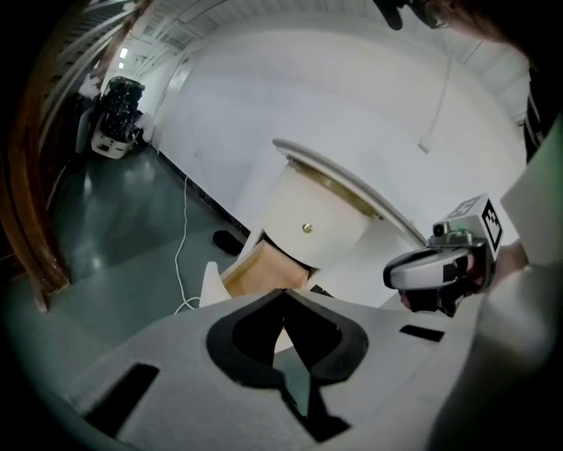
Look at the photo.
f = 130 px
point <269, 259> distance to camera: 0.536m.
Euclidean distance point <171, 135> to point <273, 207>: 2.261m.
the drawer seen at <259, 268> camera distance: 0.524m.
